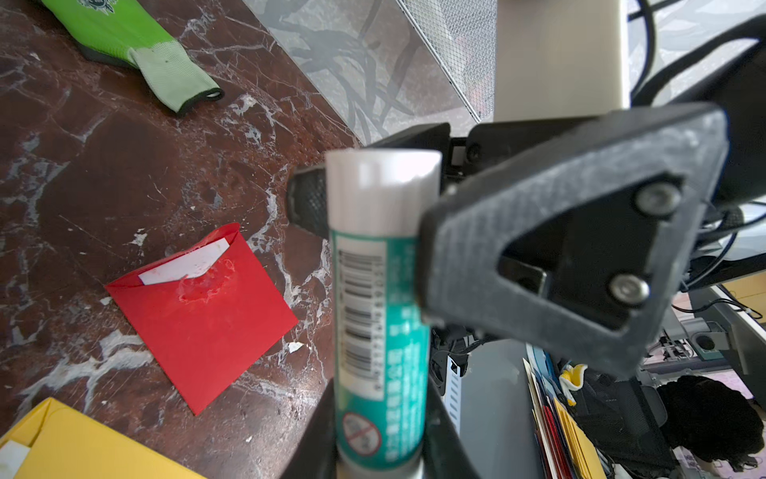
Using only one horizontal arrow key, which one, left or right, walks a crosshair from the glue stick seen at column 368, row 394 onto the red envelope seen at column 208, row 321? left
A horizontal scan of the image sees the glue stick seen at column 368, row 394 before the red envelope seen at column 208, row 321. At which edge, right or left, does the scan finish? left
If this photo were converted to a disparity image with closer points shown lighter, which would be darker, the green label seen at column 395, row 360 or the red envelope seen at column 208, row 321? the red envelope
